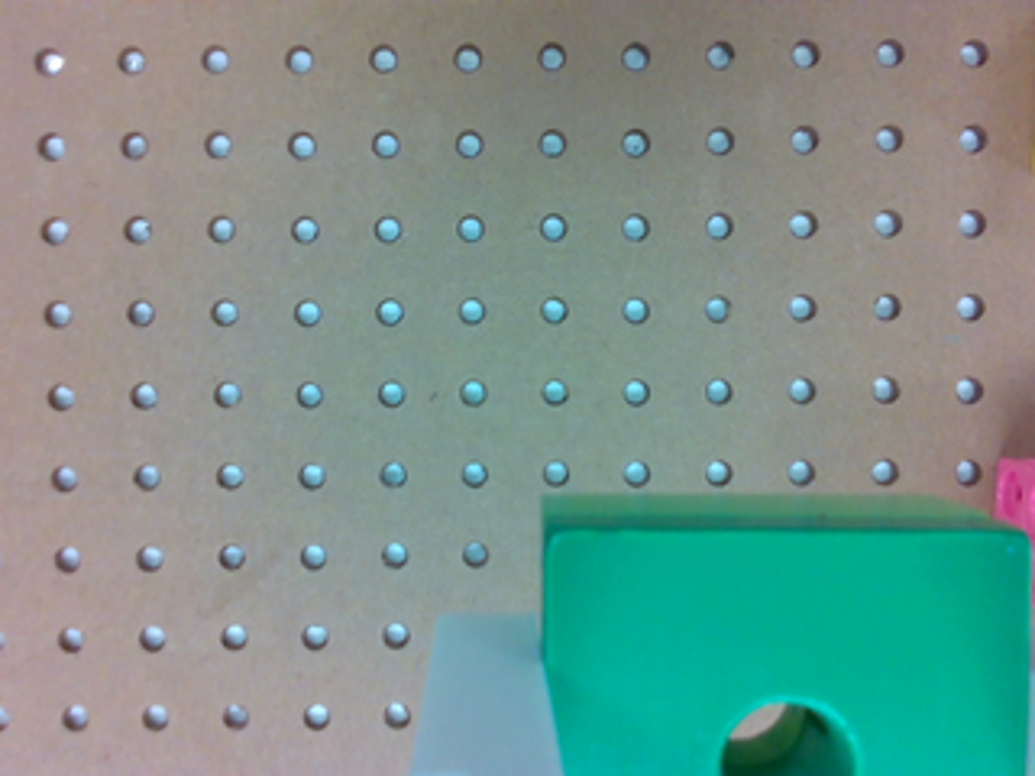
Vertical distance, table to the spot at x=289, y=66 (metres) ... 0.000
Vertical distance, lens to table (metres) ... 0.305
